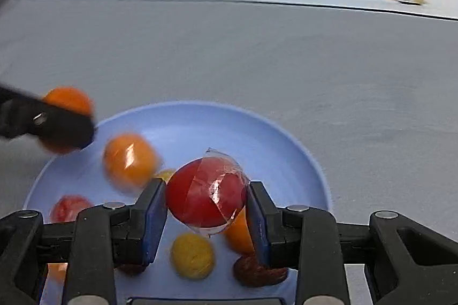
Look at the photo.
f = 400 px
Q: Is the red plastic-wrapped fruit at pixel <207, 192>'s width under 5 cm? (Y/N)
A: Y
